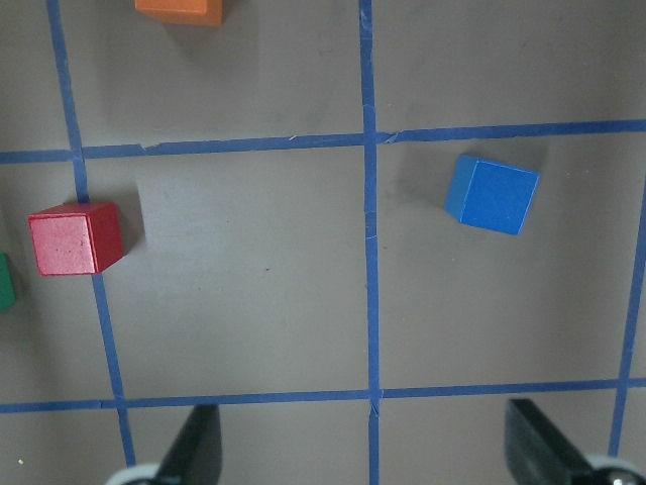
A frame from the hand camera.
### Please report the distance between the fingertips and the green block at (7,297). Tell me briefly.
The gap between the jaw tips and the green block at (7,297) is about 0.391 meters.

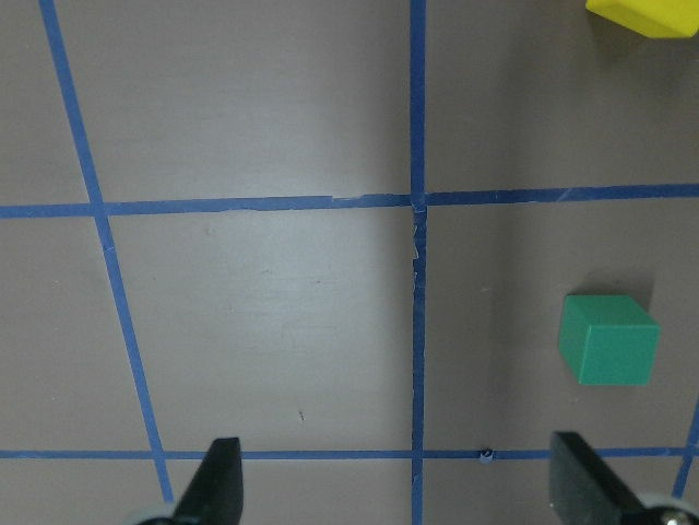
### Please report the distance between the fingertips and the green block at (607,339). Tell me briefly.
The gap between the jaw tips and the green block at (607,339) is about 0.252 meters.

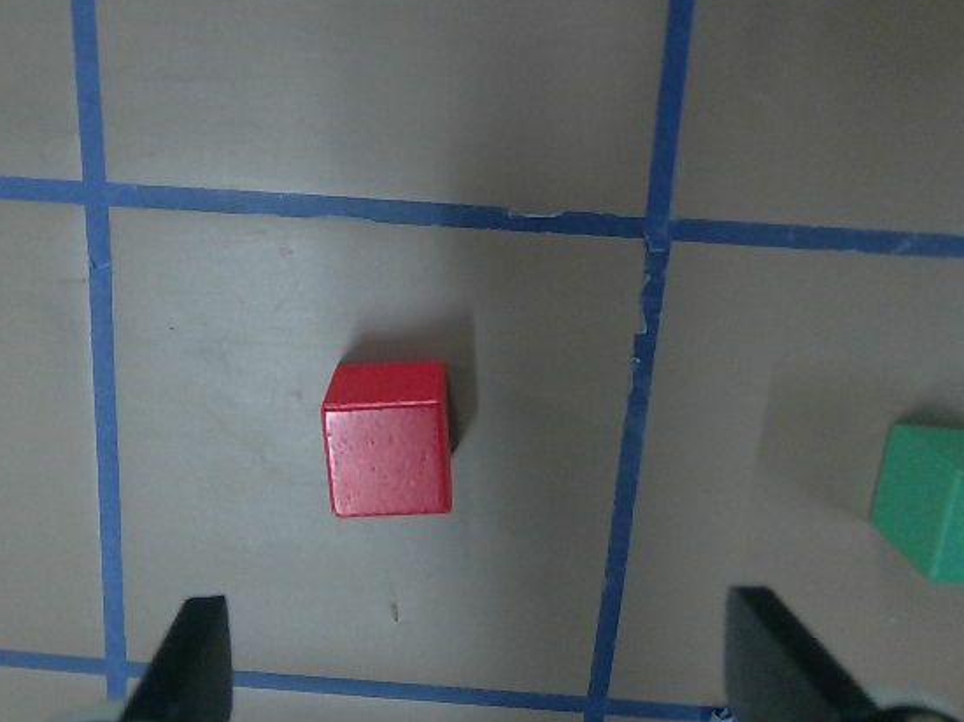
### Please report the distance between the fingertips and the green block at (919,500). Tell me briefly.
The gap between the jaw tips and the green block at (919,500) is about 0.266 meters.

